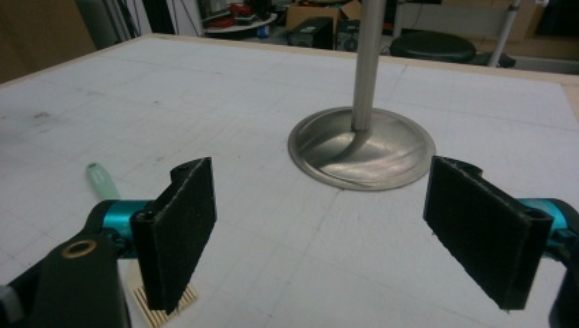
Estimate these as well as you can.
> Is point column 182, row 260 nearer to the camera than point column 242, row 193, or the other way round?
point column 182, row 260
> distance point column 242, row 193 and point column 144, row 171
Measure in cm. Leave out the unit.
10.9
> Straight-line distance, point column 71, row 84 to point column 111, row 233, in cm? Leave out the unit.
55.6
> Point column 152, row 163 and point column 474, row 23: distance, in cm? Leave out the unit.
199.3
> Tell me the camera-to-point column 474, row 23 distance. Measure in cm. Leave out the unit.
168.1
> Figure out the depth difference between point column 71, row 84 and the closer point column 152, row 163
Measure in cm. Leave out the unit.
19.4
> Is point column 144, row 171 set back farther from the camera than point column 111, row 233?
yes
